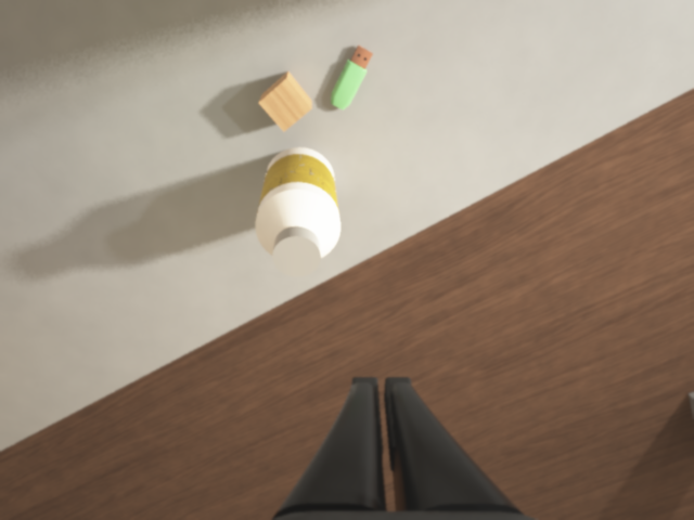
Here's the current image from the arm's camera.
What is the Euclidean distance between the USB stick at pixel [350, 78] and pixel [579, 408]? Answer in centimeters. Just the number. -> 165.4
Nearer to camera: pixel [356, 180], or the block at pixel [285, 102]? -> block at pixel [285, 102]
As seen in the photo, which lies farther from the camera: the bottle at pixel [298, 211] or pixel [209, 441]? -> pixel [209, 441]
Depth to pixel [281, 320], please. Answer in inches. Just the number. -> 49.5
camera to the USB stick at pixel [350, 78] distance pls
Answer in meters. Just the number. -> 0.323
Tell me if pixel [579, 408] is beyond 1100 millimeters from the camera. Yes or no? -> yes
